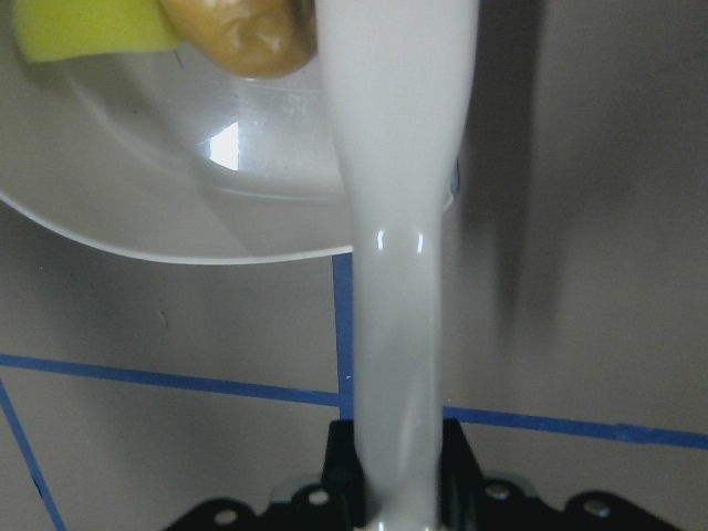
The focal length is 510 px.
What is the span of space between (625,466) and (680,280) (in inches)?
4.28

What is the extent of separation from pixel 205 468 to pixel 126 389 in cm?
7.1

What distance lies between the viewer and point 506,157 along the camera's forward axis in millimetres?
203

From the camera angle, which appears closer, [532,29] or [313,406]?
[532,29]

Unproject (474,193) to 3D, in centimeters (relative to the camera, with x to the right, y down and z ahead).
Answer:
(4.9, -3.1, 21.2)

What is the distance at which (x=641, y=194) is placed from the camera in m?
0.199

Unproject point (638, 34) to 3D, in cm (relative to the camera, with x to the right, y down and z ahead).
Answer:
(9.7, -8.0, 17.5)

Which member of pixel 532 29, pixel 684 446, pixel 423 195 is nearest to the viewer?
pixel 423 195

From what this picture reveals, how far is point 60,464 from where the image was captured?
352mm

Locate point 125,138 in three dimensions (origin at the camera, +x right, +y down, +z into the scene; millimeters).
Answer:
(-99, -55, 220)

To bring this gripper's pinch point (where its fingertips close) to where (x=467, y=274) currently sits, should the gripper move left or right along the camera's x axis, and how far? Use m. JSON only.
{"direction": "right", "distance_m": 0.038}

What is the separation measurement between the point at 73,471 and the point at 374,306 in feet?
1.066

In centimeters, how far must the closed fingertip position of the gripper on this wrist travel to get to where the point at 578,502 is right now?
6.4

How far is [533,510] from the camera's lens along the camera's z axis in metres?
0.108

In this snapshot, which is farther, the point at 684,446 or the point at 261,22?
the point at 684,446

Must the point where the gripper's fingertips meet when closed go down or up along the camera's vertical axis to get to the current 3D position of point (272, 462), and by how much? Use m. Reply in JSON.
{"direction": "down", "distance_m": 0.060}

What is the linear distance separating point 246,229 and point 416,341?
0.338 feet

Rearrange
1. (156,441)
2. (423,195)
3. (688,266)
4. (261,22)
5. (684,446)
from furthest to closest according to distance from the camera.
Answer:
1. (156,441)
2. (684,446)
3. (688,266)
4. (261,22)
5. (423,195)

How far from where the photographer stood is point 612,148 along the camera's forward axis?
0.194 m

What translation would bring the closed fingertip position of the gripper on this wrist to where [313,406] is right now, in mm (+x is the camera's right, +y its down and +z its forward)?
(-35, 19, 123)

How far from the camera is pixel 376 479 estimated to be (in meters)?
0.133

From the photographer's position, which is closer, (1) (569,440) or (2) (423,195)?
(2) (423,195)

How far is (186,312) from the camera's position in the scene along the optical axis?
27.1 centimetres

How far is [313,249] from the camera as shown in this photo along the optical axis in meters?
0.190

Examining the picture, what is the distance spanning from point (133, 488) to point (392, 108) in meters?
0.333

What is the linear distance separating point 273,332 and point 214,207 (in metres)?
0.077

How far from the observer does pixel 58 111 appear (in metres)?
0.204
